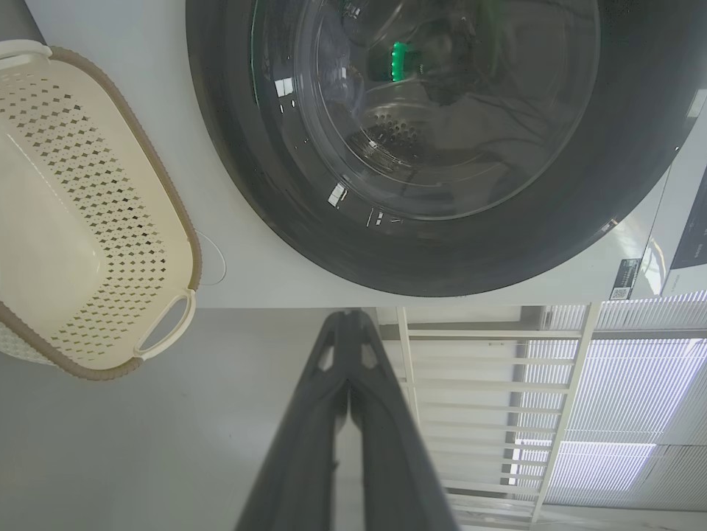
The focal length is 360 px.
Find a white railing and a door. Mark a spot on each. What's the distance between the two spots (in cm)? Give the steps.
White railing: at (476, 384), depth ≈ 179.7 cm
Door: at (240, 162), depth ≈ 37.4 cm
Difference across the image ≈ 102.9 cm
Depth difference = 179.7 − 37.4 = 142.3 cm
Straight-line distance = √(difference across the image² + depth difference²) = √(102.9² + 142.3²) = 175.6 cm
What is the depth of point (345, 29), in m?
0.358
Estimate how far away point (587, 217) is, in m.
0.351
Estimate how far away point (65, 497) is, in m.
0.393
